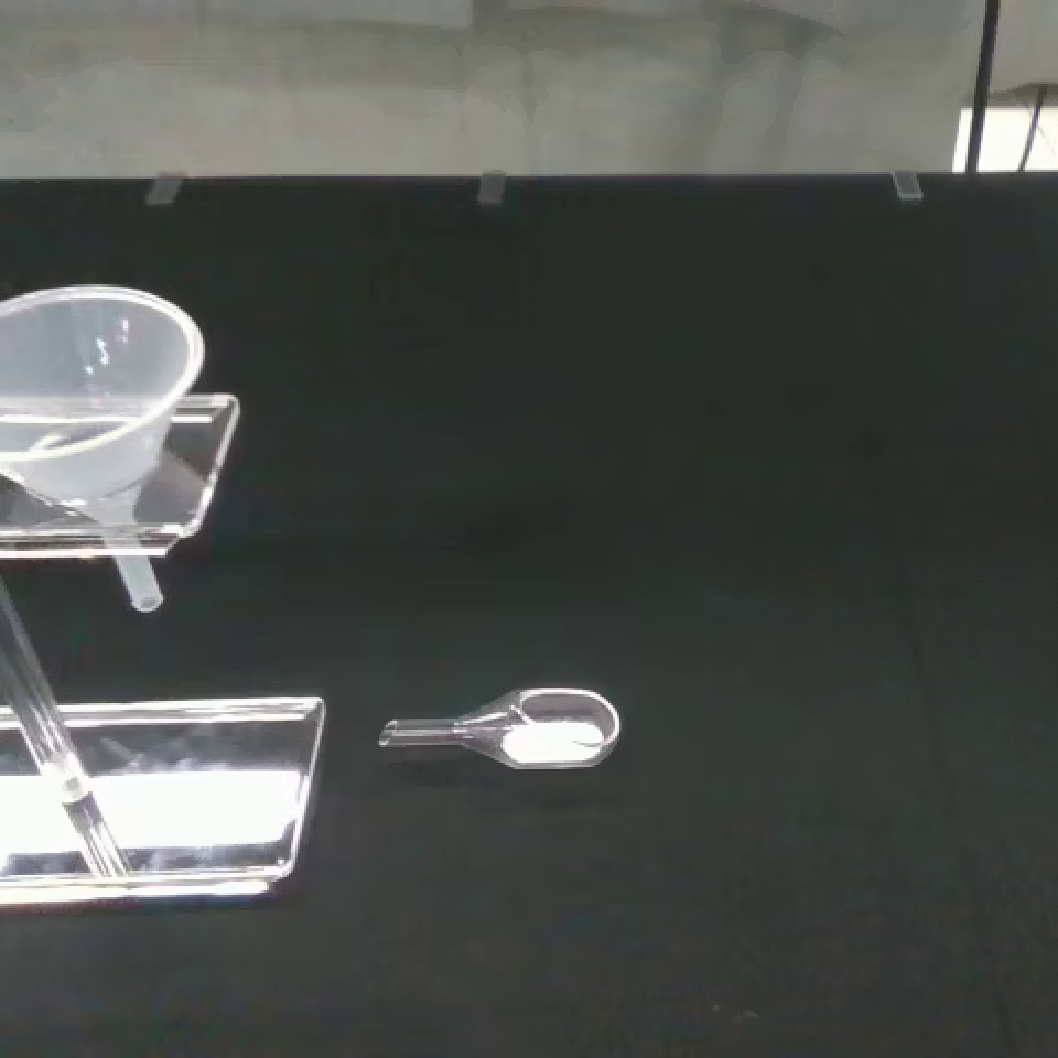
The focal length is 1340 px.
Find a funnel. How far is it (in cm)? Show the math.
Position in the image: (100, 362)
Endpoints: (101, 287), (101, 523)
Span in pixels = 523 - 287 = 236 px
True span ≈ 8.4 cm
Depth = focal length · true span / span in pixels = 1340 · 8.4 / 236 = 47.7 cm
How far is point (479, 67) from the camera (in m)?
1.124
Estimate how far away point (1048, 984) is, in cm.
53.0
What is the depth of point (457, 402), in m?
0.806
